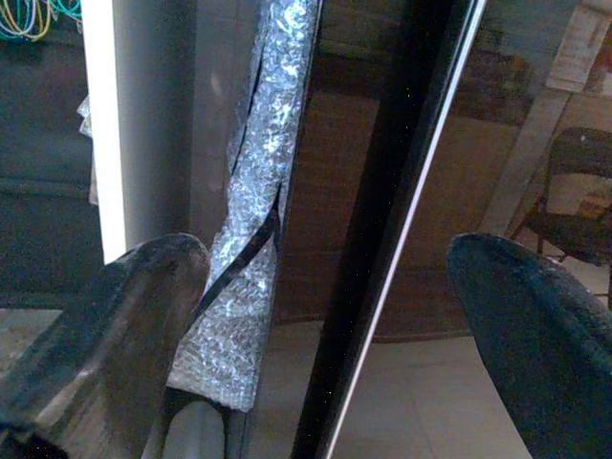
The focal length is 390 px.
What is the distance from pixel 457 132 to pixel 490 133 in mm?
13

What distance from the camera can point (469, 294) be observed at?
93 millimetres

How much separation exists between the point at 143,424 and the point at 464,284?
7.6 centimetres

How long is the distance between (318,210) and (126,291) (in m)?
0.09

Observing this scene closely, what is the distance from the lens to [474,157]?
141mm

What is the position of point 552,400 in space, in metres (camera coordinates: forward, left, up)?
(0.068, -0.043, -0.031)

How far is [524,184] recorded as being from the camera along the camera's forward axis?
0.15 meters

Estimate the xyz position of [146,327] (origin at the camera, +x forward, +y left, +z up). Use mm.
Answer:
(68, 28, -18)

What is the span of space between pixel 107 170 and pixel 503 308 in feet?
0.90

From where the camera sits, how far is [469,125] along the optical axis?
13.5 cm

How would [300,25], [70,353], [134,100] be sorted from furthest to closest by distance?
[134,100]
[300,25]
[70,353]

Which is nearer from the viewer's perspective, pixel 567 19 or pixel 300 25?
pixel 567 19

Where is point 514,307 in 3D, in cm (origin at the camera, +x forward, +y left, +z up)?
(7.4, -4.0, -1.6)

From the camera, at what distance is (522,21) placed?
121 millimetres

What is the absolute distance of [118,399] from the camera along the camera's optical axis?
0.199ft

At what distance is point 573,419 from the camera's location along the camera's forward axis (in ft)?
0.21

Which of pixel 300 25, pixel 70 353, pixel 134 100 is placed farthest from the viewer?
pixel 134 100

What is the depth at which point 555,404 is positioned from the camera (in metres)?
0.07

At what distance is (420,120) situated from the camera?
0.14 metres

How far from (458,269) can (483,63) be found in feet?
0.24

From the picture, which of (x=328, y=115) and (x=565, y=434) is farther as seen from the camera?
(x=328, y=115)

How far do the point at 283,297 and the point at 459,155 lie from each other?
0.301 feet

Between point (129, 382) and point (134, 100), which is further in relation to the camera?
point (134, 100)
